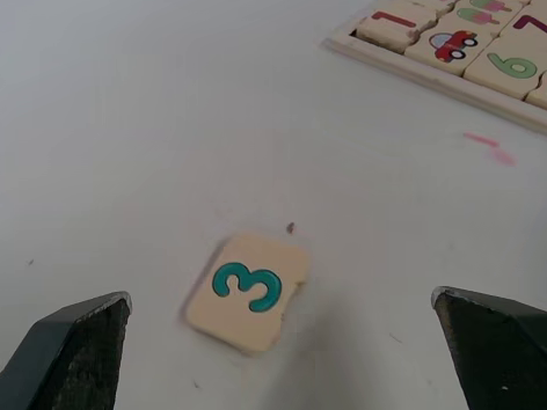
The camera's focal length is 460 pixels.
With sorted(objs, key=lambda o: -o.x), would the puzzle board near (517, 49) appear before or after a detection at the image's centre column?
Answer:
Before.
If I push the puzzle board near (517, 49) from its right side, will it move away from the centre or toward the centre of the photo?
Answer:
Toward the centre.
